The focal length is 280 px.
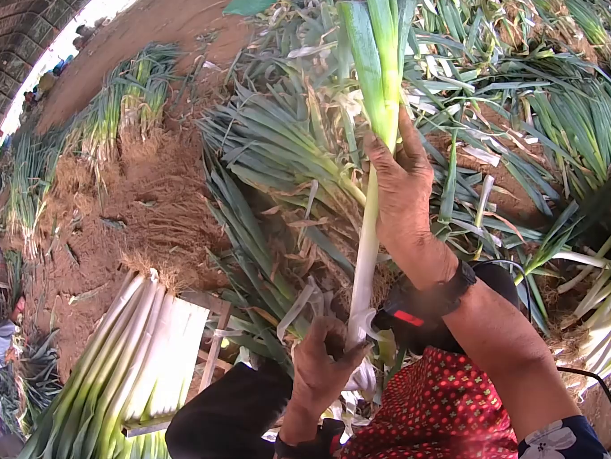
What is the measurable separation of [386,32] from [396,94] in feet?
0.261

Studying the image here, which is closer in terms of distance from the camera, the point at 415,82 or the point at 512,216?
the point at 512,216

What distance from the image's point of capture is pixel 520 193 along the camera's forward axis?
74.1 centimetres

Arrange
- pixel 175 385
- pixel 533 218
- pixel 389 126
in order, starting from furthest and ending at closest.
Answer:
pixel 533 218 → pixel 175 385 → pixel 389 126

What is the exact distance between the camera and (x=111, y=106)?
1313 millimetres

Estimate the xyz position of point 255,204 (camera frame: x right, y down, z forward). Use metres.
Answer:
(-0.177, -0.091, 0.971)

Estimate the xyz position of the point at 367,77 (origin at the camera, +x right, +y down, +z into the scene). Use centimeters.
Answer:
(6.7, -16.8, 26.6)

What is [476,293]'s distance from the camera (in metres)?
0.237

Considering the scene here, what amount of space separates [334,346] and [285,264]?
20.14 inches

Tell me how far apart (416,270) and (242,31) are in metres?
2.081

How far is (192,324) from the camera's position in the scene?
633mm

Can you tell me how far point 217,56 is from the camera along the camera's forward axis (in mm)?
1538

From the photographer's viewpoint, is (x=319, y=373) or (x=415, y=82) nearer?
(x=319, y=373)

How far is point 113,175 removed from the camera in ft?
4.603

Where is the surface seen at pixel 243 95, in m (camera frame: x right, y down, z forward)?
(-0.247, -0.532, 0.982)

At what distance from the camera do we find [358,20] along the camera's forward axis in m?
0.249

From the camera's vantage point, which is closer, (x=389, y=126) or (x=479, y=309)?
(x=479, y=309)

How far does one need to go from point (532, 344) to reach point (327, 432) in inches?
11.71

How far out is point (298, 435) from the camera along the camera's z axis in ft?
0.908

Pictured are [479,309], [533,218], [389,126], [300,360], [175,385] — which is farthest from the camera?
[533,218]

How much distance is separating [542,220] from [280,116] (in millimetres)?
978

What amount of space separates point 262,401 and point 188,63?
210.1 cm

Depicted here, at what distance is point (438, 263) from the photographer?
0.805 feet
